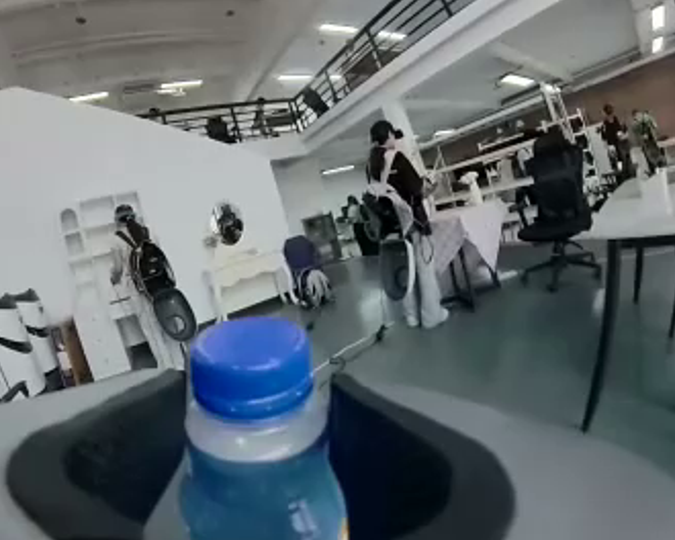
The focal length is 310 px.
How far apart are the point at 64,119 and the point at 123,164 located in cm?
98.3

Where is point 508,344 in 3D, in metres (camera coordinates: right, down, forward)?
(1.036, 0.461, 1.862)

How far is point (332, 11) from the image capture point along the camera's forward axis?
224.60 inches

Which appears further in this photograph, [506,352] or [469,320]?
[469,320]

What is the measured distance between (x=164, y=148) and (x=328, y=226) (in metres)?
4.840

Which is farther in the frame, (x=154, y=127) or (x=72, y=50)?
(x=72, y=50)

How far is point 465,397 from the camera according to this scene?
1.531 m

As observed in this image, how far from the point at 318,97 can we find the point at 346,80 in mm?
834

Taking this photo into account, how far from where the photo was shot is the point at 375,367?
205.0 cm

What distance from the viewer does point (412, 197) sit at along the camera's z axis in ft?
6.940

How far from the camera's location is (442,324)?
7.944 feet

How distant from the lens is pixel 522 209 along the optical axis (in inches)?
103.40

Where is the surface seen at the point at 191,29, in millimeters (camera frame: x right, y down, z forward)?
(-3110, -5527, 5238)

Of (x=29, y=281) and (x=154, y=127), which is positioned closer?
(x=29, y=281)

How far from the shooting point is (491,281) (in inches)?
115.53

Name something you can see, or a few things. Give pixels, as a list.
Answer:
- bottle (262, 508)

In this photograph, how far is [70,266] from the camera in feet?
8.466

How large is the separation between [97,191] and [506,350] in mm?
4012
